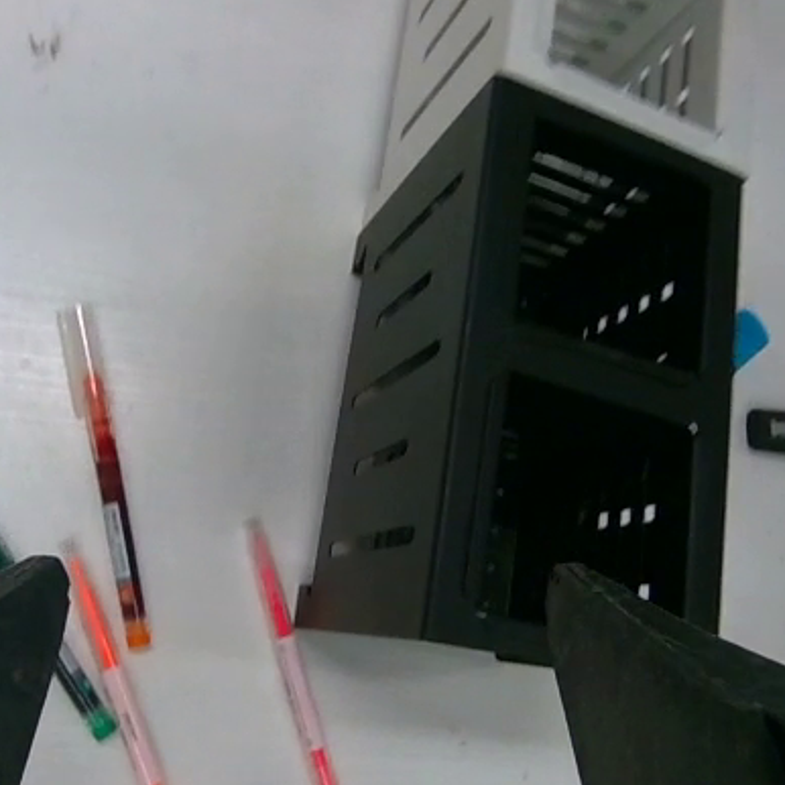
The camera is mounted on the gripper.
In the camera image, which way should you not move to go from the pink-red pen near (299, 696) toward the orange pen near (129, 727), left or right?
right
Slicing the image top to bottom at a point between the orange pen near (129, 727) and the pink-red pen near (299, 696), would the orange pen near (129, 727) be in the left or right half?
left
